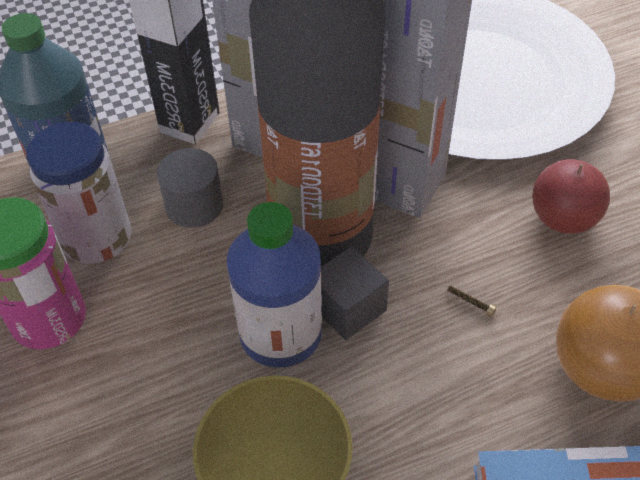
the cylinder at pixel x=190, y=187 or the point at x=574, y=103 farther away = the point at x=574, y=103
line length the bottle at pixel x=276, y=287 to the point at x=352, y=262 = 102 millimetres
estimated depth of the bottle at pixel x=276, y=287 = 570 millimetres
camera range to the point at x=267, y=137 = 603 millimetres
the bolt at pixel x=473, y=300 depth (from camera) = 676 millimetres
depth to the cube at pixel x=352, y=293 = 638 millimetres
